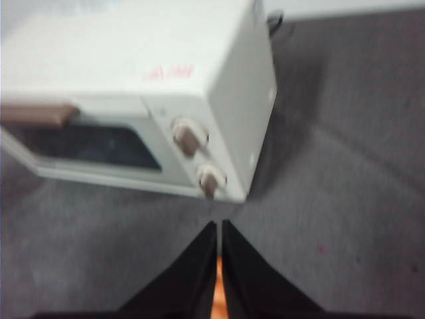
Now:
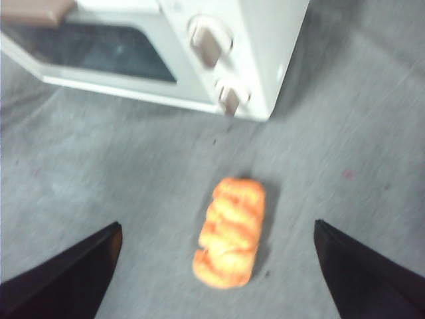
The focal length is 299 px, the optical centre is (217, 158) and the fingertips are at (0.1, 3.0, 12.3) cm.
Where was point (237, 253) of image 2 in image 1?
out of view
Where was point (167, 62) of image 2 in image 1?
[153, 154]
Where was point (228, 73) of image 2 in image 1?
[206, 161]
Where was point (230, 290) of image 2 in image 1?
out of view
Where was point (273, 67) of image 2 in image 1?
[245, 156]
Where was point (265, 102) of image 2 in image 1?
[240, 184]
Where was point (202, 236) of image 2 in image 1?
out of view
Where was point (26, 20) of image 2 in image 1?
[34, 124]
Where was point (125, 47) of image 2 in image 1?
[117, 143]
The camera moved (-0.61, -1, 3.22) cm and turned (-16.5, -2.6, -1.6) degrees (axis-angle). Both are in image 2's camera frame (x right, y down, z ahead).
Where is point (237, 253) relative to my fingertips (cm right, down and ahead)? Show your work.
Match in image 1: out of view, so can't triangulate
Depth by eye ≈ 28.3 cm
Right of the camera = (x - centre x) · depth / focal length = (237 - 217) · 28.3 / 299 = 1.9 cm
Down from the camera = (y - centre y) · depth / focal length = (253 - 158) · 28.3 / 299 = 9.0 cm
Offset = (right, down, depth) - fingertips = (1.9, 9.0, 28.3) - (0.1, 3.0, 12.3) = (1.8, 6.0, 16.0) cm
Between the fingers? no
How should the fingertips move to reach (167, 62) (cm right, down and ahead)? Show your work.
Match in image 1: (153, 154)
Lens distortion: small
With the camera's turn undone = (153, 154) rotated by (16.5, 2.6, 1.6) degrees = (166, 64)
Parallax in y = 64 - 62 = 2 px, too small to triangulate
Depth by eye ≈ 29.7 cm
Right of the camera = (x - centre x) · depth / focal length = (167 - 217) · 29.7 / 299 = -5.0 cm
Down from the camera = (y - centre y) · depth / focal length = (62 - 158) · 29.7 / 299 = -9.5 cm
Offset = (right, down, depth) - fingertips = (-5.0, -9.5, 29.7) - (0.1, 3.0, 12.3) = (-5.1, -12.5, 17.4) cm
Between the fingers? no
